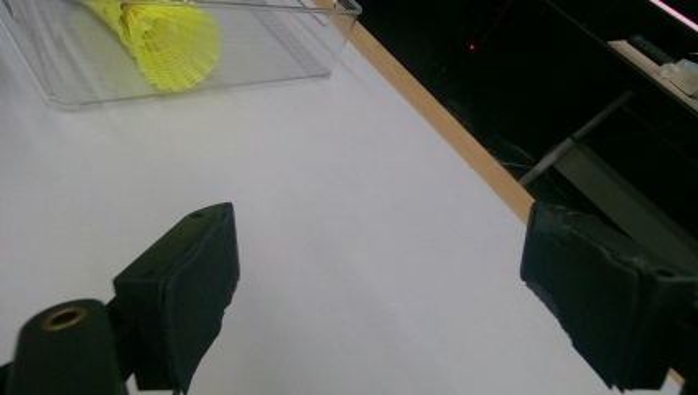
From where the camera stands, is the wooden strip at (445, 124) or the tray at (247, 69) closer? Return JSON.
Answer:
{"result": "tray"}
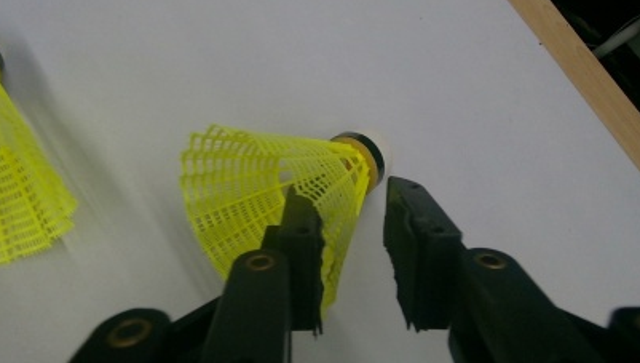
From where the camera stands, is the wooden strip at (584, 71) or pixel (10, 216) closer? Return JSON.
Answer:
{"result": "pixel (10, 216)"}
